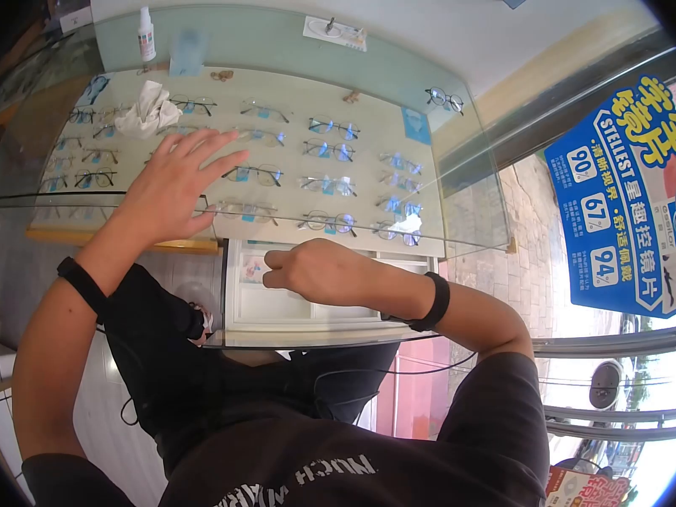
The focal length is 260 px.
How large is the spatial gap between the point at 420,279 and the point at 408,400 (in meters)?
1.28

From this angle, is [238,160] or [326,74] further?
[326,74]

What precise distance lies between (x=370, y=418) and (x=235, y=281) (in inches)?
44.55

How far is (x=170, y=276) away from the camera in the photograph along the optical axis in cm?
97.4

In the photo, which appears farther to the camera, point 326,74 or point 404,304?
point 326,74

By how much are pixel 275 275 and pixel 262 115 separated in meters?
0.46

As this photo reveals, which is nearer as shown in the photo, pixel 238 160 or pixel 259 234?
pixel 238 160

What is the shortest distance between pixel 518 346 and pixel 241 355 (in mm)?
544

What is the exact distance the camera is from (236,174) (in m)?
0.51

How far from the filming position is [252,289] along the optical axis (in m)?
0.52

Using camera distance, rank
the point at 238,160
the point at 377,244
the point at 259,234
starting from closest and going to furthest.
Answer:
the point at 238,160, the point at 259,234, the point at 377,244

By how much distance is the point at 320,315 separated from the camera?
0.56 meters

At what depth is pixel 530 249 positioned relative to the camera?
2.62m

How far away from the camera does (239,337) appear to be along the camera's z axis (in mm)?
471

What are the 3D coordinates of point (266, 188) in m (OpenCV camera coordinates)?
(-0.153, -0.139, 0.528)

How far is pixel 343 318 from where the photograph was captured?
562 mm

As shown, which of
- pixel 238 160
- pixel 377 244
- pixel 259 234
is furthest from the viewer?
pixel 377 244

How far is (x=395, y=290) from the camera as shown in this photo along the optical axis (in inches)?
11.98

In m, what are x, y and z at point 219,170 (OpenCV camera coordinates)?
(-0.139, -0.098, 0.271)

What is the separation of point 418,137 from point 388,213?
316 mm

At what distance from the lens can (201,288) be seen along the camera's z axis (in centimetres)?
102.2

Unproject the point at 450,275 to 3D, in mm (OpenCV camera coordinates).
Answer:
(937, 177, 2013)

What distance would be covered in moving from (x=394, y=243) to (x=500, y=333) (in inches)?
14.98
